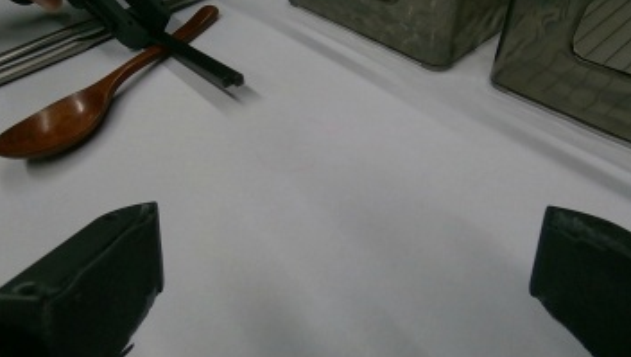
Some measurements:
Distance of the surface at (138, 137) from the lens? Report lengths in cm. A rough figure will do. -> 22 centimeters.
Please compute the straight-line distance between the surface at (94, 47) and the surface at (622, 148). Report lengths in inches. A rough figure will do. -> 13 inches.
